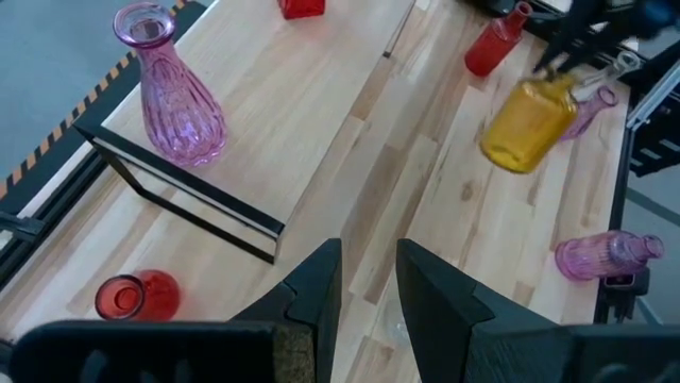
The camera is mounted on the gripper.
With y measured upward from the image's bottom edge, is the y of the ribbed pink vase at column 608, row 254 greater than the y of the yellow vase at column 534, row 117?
no
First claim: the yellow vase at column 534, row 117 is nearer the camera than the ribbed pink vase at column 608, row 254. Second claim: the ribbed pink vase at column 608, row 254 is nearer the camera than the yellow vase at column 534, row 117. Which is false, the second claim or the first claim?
the second claim
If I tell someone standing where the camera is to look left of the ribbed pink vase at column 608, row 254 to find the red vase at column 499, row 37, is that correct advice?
yes
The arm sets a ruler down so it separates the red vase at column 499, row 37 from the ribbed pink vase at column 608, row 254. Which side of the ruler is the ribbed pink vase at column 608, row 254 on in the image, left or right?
right
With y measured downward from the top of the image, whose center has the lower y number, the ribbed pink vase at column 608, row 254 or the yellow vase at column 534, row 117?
the yellow vase
